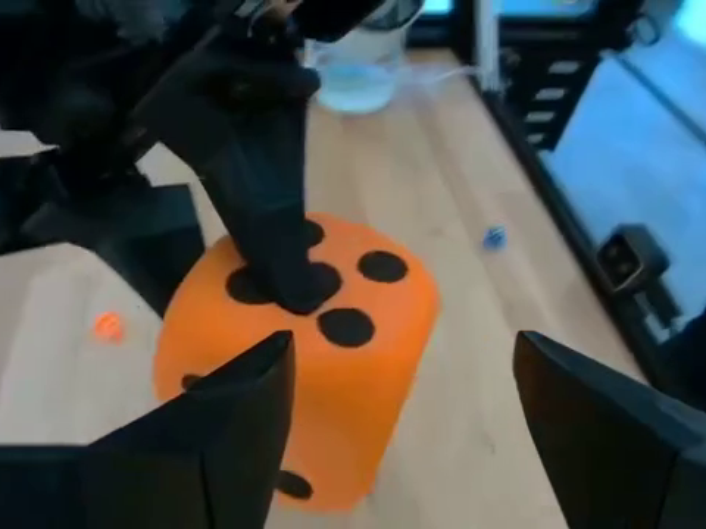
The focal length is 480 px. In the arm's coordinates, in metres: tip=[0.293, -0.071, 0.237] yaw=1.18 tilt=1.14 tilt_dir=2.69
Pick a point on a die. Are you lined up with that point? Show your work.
Die: pixel (362, 337)
Where the gripper would land if lowered vertically: (369, 449)
Error right in the image ≈ -0.005 m
Error up in the image ≈ 0.021 m
Image right, in the arm's axes = (cos(yaw), sin(yaw)) = (cos(1.18), sin(1.18)) = (0.381, 0.925)
Image up, in the arm's axes = (-sin(yaw), cos(yaw)) = (-0.925, 0.381)
Move = error right × image right + error up × image up = -0.005 × (0.381, 0.925) + 0.021 × (-0.925, 0.381) = (-0.021, 0.003) m
New position = tip + move = (0.293, -0.071) + (-0.021, 0.003) = (0.272, -0.068) m
Distance to move = √((-0.021)² + 0.003²) = 0.021 m
Lined up (within 0.02 m)? 0.021 ≥ 0.02, so no
